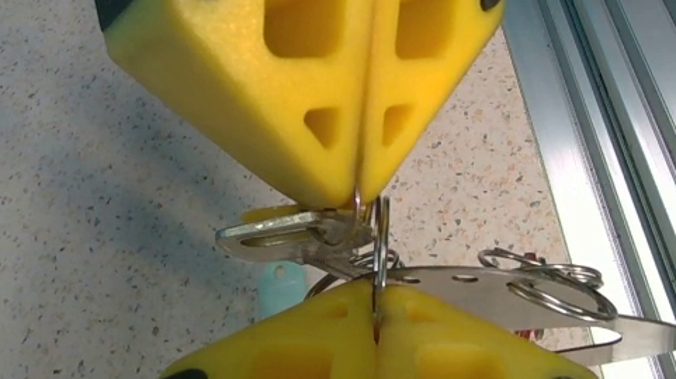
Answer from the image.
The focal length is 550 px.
Query: Does reaching the key at (x=276, y=233) mean moving the hand left or right?
Result: Left.
Query: How far above or below the gripper's pointing line is the key at (x=276, y=233) in the wrist camera image?
Result: 1.7 cm up.
